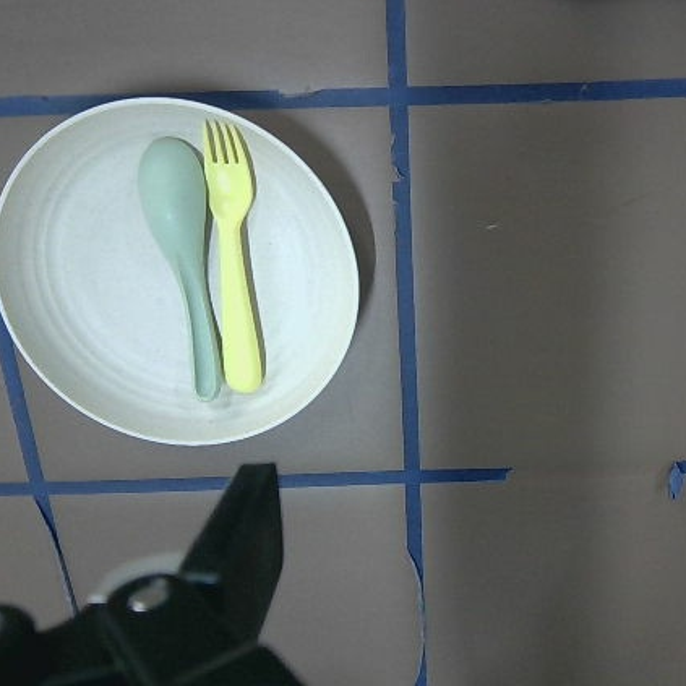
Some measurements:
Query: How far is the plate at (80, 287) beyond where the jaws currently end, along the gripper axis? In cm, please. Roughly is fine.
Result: About 27 cm
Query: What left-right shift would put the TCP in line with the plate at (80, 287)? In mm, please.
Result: Left 231 mm
